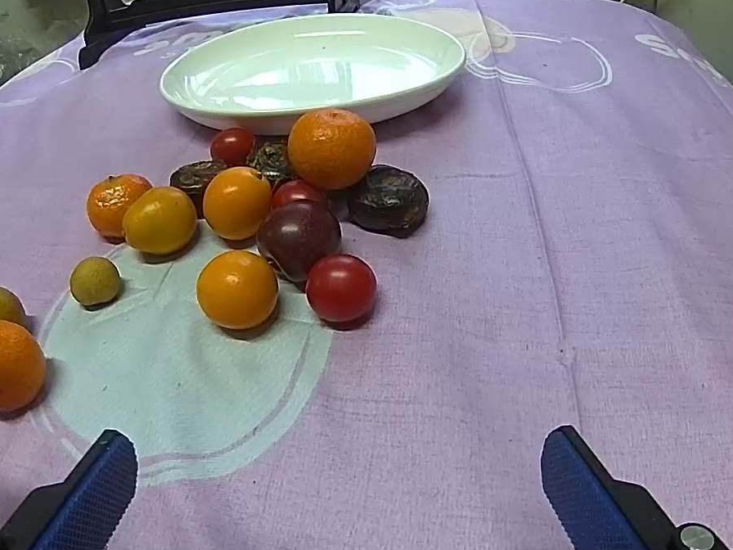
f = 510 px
For the white plate @ (377, 67) to reach the red tomato @ (340, 281), which depth direction relative to the camera is needed: farther or closer?
1) farther
2) closer
Answer:
2) closer
When the red tomato @ (340, 281) is the comparison point, does the black framed ornament stand @ (114, 19) sit farther from the camera or closer to it?
1) closer
2) farther
Answer:
2) farther
The red tomato @ (340, 281) wider than 40 millimetres?
1) No
2) Yes
Answer:
1) No
Please say whether the black framed ornament stand @ (114, 19) appears left or right of the red tomato @ (340, 281) in the photo.
1) left
2) right
Answer:
1) left
